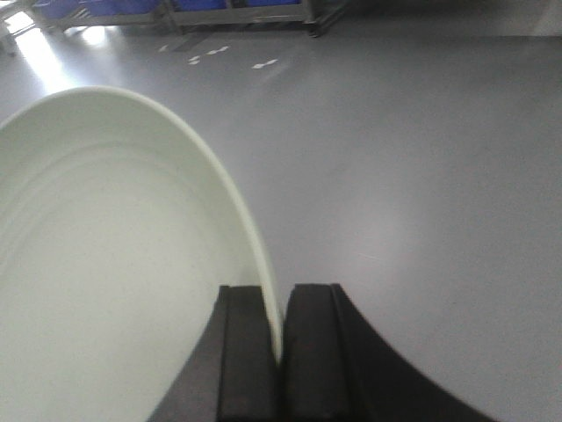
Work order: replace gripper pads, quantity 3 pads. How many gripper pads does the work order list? The work order lists 3 pads.
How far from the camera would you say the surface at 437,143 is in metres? 1.64 metres
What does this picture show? A pale, round plate-like object is held by a dark gripper above a smooth grey surface, with blue objects in the background.
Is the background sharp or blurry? Somewhat blurry.
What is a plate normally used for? Serving or holding food.
